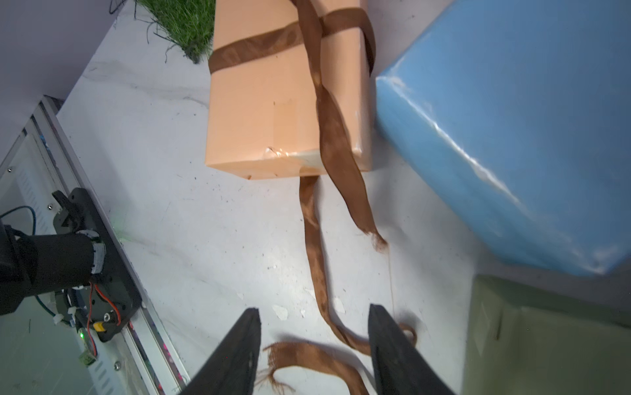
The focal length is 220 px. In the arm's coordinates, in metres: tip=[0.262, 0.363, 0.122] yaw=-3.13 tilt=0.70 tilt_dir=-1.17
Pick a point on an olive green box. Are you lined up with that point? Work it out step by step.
Olive green box: pixel (546, 335)
Where the gripper would land, going straight down: (348, 276)
Offset right in the picture: about 0.100 m
Offset up in the picture: about -0.008 m
Picture right, in the arm's axes = (cos(yaw), sin(yaw)) = (cos(-3.13), sin(-3.13)) = (-1.000, -0.012)
Picture up, in the arm's axes = (-sin(yaw), cos(yaw)) = (0.012, -1.000)
Move = offset right * picture right + offset up * picture up = 0.100 * (-1.000, -0.012) + (-0.008) * (0.012, -1.000) = (-0.100, 0.007) m
New position = tip + move = (0.262, 0.363) + (-0.100, 0.007) = (0.162, 0.370) m
Length of the move = sqrt((-0.100)^2 + 0.007^2) = 0.100 m
Lined up (within 0.02 m)? 0.100 >= 0.02, so no
